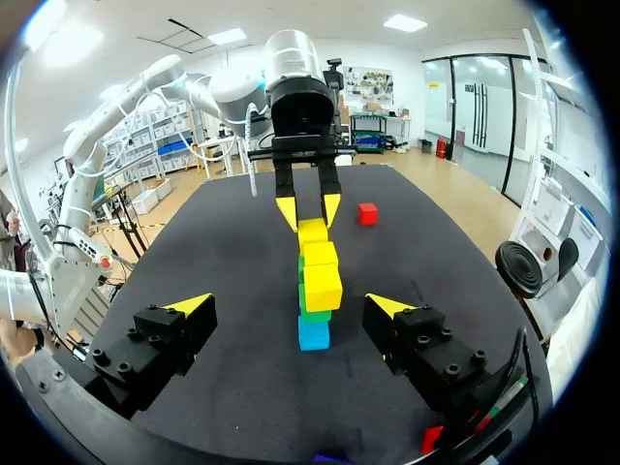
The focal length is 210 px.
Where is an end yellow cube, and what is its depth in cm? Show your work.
Location: (311, 230)
Edges: (298, 238), (327, 234)
Size in pixels = √((327 − 298)² + (238 − 234)²) = 29 px
True size ≈ 3.1 cm
Distance = focal length × true size / size in pixels = 210 × 3.1 / 29 = 22.4 cm
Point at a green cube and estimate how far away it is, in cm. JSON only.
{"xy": [308, 317], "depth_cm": 18.6}
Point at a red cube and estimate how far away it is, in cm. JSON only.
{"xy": [366, 210], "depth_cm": 36.7}
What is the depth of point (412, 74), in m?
3.165
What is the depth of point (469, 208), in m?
1.765
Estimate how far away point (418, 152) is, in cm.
373.0
